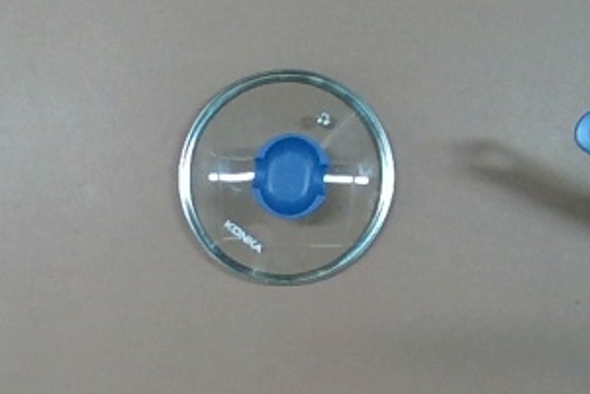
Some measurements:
What depth would a depth sensor at the camera report for the lid?
A) 16 cm B) 57 cm C) 30 cm
Answer: B) 57 cm
From this photo, how wide is the lid?
A) 62 cm B) 27 cm C) 41 cm D) 17 cm
Answer: D) 17 cm
